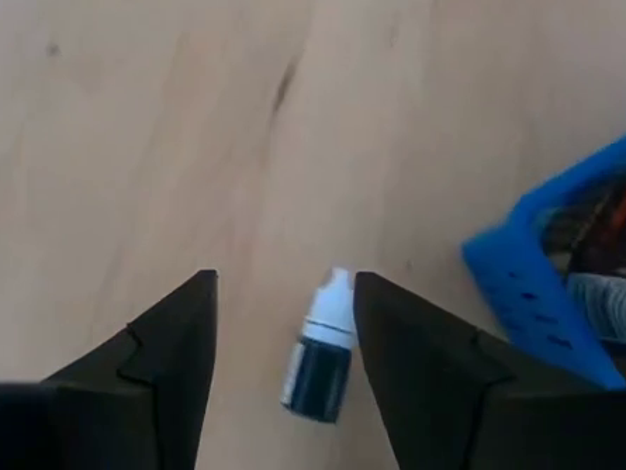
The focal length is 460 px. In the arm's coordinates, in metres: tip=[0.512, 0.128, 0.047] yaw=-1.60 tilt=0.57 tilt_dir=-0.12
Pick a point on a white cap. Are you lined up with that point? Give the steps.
White cap: at (329, 328)
Going straight down, the gripper lands at: (269, 297)
Error right in the image ≈ 0.019 m
Error up in the image ≈ -0.010 m
Image right, in the arm's axes = (cos(yaw), sin(yaw)) = (cos(-1.60), sin(-1.60)) = (-0.029, -1.000)
Image up, in the arm's axes = (-sin(yaw), cos(yaw)) = (1.000, -0.029)
Move = error right × image right + error up × image up = 0.019 × (-0.029, -1.000) + (-0.010) × (1.000, -0.029) = (-0.011, -0.019) m
Goal = tip + move = (0.512, 0.128) + (-0.011, -0.019) = (0.501, 0.109) m
Length of the move = √((-0.011)² + (-0.019)²) = 0.022 m
Lined up (within 0.02 m)? 0.022 ≥ 0.02, so no
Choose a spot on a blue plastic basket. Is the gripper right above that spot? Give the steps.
Blue plastic basket: at (518, 279)
Going straight down, the gripper lands at: (269, 297)
Error right in the image ≈ 0.069 m
Error up in the image ≈ 0.004 m
Image right, in the arm's axes = (cos(yaw), sin(yaw)) = (cos(-1.60), sin(-1.60)) = (-0.029, -1.000)
Image up, in the arm's axes = (-sin(yaw), cos(yaw)) = (1.000, -0.029)
Move = error right × image right + error up × image up = 0.069 × (-0.029, -1.000) + 0.004 × (1.000, -0.029) = (0.002, -0.069) m
Goal = tip + move = (0.512, 0.128) + (0.002, -0.069) = (0.514, 0.059) m
Length of the move = √(0.002² + (-0.069)²) = 0.069 m
Lined up (within 0.02 m)? 0.069 ≥ 0.02, so no
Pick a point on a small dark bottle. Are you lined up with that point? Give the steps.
Small dark bottle: at (321, 356)
Going straight down, the gripper lands at: (269, 297)
Error right in the image ≈ 0.017 m
Error up in the image ≈ -0.020 m
Image right, in the arm's axes = (cos(yaw), sin(yaw)) = (cos(-1.60), sin(-1.60)) = (-0.029, -1.000)
Image up, in the arm's axes = (-sin(yaw), cos(yaw)) = (1.000, -0.029)
Move = error right × image right + error up × image up = 0.017 × (-0.029, -1.000) + (-0.020) × (1.000, -0.029) = (-0.020, -0.016) m
Goal = tip + move = (0.512, 0.128) + (-0.020, -0.016) = (0.492, 0.112) m
Length of the move = √((-0.020)² + (-0.016)²) = 0.026 m
Lined up (within 0.02 m)? 0.026 ≥ 0.02, so no
